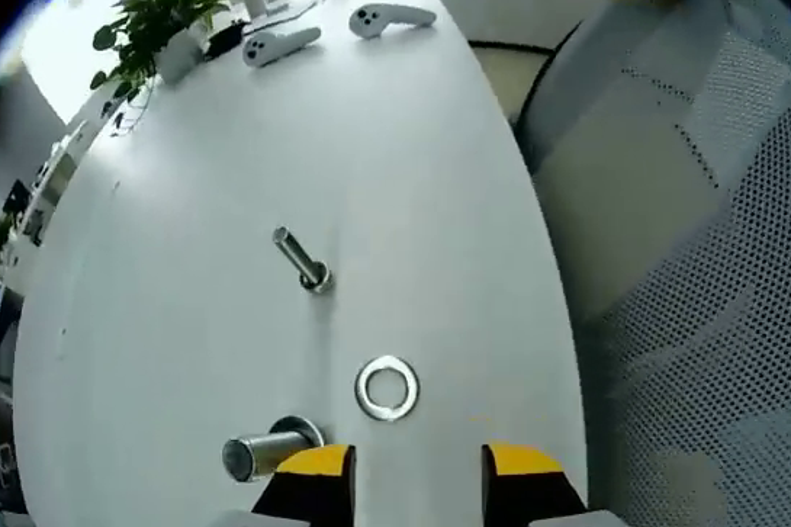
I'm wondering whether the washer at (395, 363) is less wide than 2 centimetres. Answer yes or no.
no
